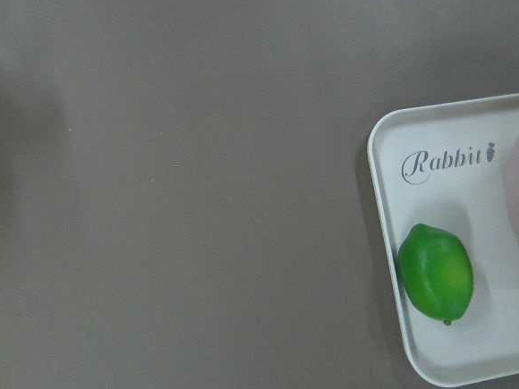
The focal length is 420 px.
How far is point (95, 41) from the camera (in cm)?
35.2
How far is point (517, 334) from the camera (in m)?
0.341
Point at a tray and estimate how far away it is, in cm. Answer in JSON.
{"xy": [456, 196], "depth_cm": 35.3}
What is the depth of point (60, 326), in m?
0.319
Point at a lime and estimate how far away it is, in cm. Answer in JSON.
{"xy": [435, 266], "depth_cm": 30.2}
